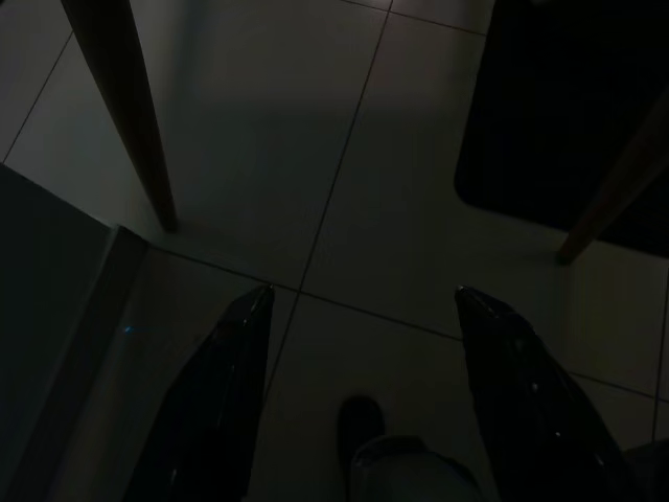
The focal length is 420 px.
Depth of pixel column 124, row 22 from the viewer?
Around 33.8 cm.
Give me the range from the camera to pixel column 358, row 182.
The camera is 75.0 cm from pixel column 358, row 182.
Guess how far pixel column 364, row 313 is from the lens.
Close to 69.4 cm.
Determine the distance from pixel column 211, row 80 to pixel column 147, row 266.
37.9 cm or so.
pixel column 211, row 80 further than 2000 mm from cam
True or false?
False.
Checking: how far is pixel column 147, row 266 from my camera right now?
The camera is 70.5 cm from pixel column 147, row 266.
